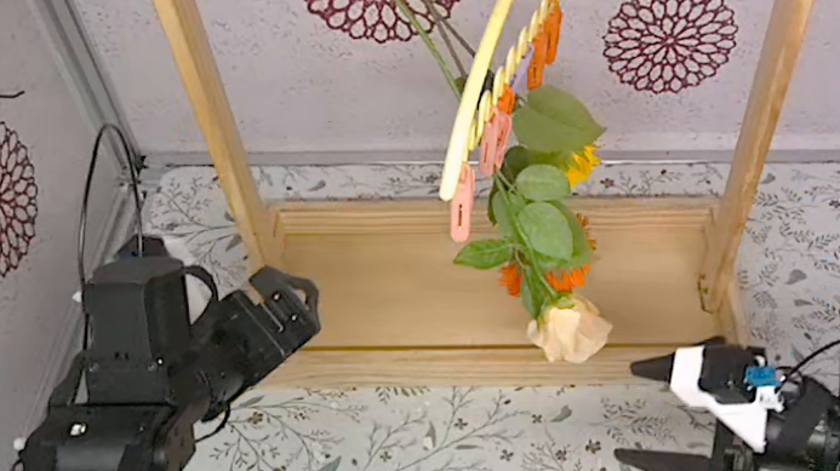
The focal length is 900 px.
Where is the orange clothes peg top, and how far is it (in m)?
(552, 26), 0.958 m
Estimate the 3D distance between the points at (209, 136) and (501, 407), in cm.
42.2
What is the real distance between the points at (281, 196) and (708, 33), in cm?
59.6
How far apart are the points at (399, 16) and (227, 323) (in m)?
0.55
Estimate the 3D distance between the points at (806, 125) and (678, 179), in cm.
20.5
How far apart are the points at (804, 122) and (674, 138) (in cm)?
17.9
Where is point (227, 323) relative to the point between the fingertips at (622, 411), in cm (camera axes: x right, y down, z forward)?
-30.1, -6.5, 0.9
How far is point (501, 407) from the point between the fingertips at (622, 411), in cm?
33.9
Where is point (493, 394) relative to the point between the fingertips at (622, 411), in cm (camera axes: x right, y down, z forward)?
-10.5, 4.2, 32.7
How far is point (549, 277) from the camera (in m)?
0.84
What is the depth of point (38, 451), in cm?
52.5
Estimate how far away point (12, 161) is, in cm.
101.4
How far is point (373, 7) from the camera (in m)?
1.11
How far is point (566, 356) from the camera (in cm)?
82.1
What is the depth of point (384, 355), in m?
0.98
